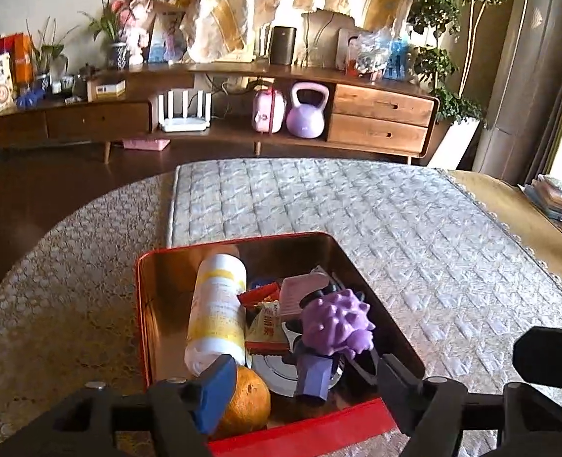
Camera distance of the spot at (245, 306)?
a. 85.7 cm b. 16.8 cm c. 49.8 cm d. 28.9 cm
d
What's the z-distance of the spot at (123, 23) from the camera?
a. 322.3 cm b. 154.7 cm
b
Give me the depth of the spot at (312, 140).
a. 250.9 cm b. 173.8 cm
b
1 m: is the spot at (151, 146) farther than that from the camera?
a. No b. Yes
b
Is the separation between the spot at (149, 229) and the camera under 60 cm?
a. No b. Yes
b
